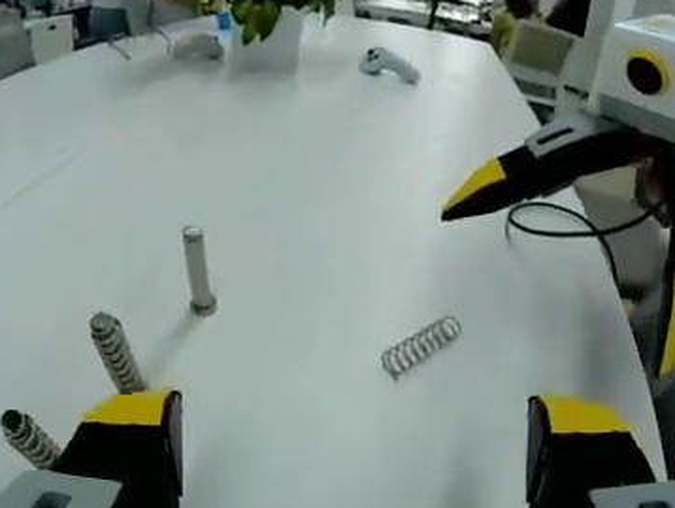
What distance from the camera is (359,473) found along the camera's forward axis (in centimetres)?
17.0

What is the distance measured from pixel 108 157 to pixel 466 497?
1.459 feet

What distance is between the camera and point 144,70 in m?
0.674

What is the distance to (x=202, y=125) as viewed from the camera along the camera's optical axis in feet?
1.533

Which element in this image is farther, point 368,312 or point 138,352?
point 368,312

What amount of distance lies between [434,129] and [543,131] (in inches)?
12.56

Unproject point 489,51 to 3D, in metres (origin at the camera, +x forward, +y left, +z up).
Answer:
(1.340, -0.591, 0.784)

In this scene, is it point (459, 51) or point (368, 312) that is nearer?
point (368, 312)

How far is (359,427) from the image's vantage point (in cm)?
19.0

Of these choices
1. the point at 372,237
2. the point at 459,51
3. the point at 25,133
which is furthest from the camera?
the point at 459,51

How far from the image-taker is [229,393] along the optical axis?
7.80 inches

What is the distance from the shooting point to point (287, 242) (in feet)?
0.993

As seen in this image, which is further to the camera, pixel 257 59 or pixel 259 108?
pixel 257 59

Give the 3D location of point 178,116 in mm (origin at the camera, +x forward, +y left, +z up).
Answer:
(486, 217, 180)

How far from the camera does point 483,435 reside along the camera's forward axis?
0.188 meters

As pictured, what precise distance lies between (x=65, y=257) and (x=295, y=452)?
0.224 meters

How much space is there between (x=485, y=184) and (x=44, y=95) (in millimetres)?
764

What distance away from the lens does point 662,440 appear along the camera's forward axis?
7.63 inches

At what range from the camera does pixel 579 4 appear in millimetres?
2316

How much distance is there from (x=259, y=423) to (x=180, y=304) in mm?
97

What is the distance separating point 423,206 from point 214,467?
0.921ft

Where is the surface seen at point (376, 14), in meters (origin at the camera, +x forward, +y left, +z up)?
(3.079, -0.319, 2.115)

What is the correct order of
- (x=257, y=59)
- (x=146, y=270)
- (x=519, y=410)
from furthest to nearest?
(x=257, y=59)
(x=146, y=270)
(x=519, y=410)
